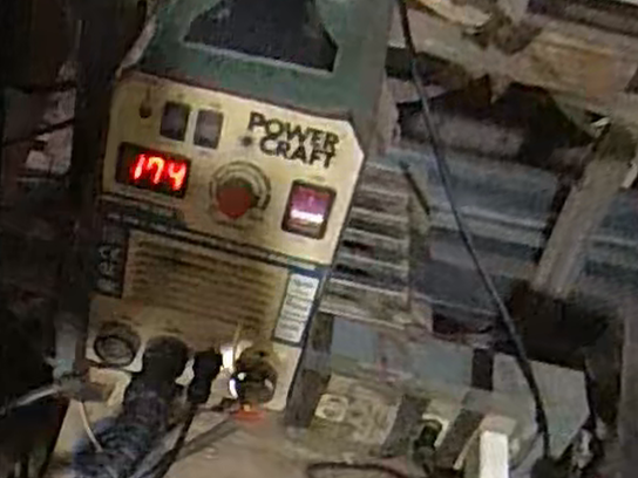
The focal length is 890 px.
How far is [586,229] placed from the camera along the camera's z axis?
1536mm

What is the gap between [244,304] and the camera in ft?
1.96

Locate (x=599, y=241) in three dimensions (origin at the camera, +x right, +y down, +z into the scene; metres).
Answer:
(0.440, 0.012, 1.546)

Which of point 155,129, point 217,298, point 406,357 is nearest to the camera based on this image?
point 155,129

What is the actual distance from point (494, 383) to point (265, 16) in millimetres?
343

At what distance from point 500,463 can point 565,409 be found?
0.222 feet

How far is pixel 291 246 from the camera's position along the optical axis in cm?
56.6

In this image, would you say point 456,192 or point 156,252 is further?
point 456,192

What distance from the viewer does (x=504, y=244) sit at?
1.60 m

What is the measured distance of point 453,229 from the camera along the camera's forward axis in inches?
65.17

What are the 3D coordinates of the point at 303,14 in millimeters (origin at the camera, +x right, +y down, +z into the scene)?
(-13, -135, 578)

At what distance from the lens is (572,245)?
60.34 inches

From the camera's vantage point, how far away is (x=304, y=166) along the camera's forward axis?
0.55 metres

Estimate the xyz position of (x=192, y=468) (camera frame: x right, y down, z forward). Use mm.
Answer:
(-115, 212, 803)

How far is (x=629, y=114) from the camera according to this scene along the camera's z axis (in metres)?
1.09

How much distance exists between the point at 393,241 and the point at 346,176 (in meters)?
0.32

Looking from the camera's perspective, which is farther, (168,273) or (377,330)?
(377,330)

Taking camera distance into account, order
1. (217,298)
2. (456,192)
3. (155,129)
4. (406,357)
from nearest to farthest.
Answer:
(155,129) → (217,298) → (406,357) → (456,192)

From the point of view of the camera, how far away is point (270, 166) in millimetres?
548

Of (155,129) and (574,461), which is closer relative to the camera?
(155,129)

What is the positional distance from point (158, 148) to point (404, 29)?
577mm

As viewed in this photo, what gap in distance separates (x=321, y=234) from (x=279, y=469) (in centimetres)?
35.3

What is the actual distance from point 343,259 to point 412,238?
8.7 centimetres
